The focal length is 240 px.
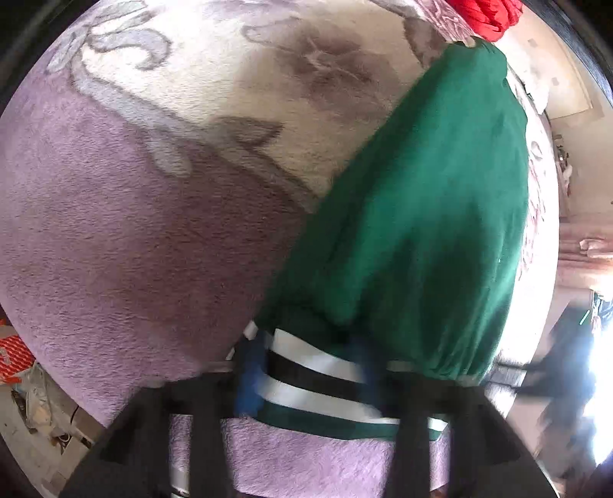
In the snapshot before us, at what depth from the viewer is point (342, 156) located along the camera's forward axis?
164 mm

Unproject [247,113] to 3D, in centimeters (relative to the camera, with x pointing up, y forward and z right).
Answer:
(10.5, 14.1, -4.4)

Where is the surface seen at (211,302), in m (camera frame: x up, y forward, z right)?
(-0.028, 0.140, -0.062)

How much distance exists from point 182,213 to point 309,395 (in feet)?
0.412

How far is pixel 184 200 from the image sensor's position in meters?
0.132

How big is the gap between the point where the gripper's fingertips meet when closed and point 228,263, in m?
0.061

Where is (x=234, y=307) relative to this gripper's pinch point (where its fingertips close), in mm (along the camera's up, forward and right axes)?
(4, 15, -48)

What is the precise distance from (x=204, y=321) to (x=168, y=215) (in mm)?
72

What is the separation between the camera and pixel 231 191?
142 millimetres

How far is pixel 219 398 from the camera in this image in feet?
0.201

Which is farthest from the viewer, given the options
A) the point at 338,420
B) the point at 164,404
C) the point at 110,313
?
the point at 110,313

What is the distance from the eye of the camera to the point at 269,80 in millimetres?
143

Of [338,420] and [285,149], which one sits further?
[285,149]

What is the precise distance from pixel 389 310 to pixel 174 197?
143 millimetres

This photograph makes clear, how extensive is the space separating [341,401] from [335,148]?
162 millimetres

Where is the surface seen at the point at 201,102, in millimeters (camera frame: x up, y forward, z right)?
(113, 129, -77)

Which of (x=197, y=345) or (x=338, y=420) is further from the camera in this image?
(x=197, y=345)

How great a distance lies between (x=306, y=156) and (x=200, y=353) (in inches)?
6.09

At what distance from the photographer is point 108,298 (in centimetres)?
11.6

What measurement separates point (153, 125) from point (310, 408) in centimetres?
19.4

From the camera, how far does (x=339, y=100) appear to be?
16.2 centimetres

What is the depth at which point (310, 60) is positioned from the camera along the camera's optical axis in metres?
0.152

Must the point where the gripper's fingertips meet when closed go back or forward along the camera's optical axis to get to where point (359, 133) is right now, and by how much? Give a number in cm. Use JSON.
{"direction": "forward", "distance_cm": 3.8}

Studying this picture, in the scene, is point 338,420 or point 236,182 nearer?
point 338,420

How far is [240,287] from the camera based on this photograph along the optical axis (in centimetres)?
14.6

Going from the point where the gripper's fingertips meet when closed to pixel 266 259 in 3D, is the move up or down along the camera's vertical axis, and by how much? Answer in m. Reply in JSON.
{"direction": "up", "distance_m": 0.035}

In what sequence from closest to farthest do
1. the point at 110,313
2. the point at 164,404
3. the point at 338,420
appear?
1. the point at 164,404
2. the point at 338,420
3. the point at 110,313
